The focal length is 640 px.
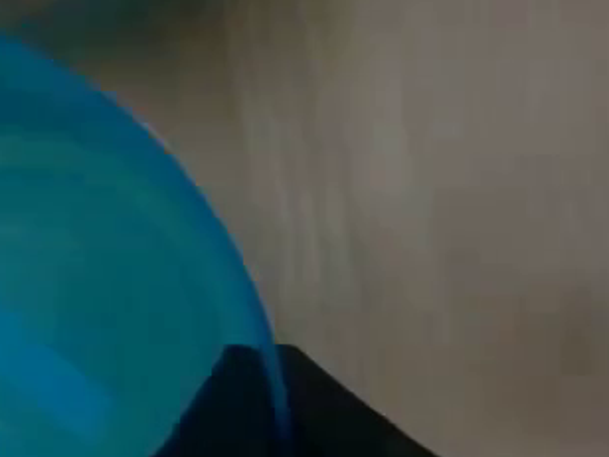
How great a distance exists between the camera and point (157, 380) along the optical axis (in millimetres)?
133

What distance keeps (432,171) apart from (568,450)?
2.83 inches

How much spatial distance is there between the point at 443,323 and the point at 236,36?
0.088 metres

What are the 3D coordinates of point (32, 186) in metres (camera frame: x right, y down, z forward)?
(-0.058, -0.009, 0.130)

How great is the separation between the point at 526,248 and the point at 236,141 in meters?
0.074

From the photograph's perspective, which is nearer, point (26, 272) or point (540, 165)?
point (26, 272)

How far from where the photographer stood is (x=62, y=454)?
13.2 cm

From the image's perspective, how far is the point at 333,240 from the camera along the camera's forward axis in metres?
0.162

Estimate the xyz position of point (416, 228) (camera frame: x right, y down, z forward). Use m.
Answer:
(0.026, 0.000, 0.159)

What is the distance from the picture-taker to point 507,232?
0.157 m

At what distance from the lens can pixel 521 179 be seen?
0.516 feet

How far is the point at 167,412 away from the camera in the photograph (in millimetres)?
132

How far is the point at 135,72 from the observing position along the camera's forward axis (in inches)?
6.65

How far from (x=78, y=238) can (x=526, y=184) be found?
103 millimetres

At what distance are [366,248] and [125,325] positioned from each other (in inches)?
2.44

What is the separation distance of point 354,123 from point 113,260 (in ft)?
0.224

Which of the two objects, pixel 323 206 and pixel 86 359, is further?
pixel 323 206

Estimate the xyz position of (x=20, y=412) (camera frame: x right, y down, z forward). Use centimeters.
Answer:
(-6.3, 4.1, 13.2)

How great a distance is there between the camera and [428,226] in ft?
0.522

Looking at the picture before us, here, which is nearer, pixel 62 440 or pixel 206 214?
pixel 62 440

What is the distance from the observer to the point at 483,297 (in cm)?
15.7
